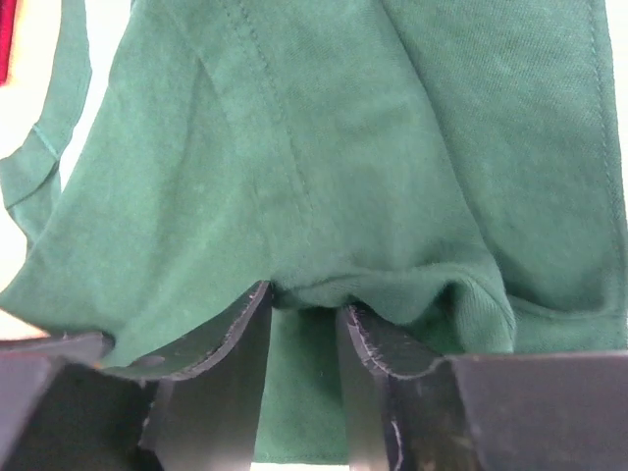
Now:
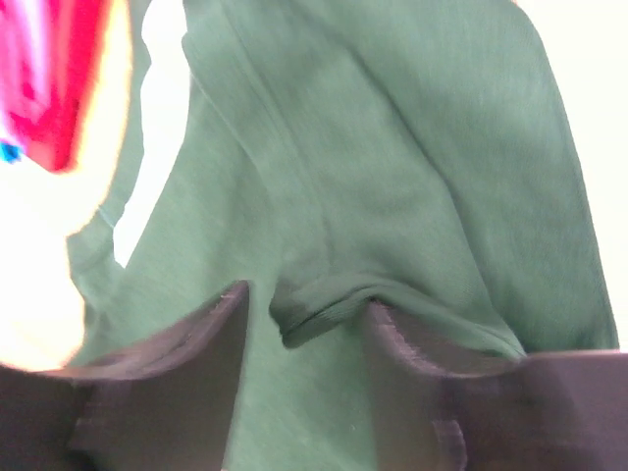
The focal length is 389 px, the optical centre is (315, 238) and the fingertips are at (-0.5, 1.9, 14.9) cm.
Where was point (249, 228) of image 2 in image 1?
[208, 150]
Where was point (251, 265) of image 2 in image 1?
[210, 194]
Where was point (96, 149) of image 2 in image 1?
[31, 55]
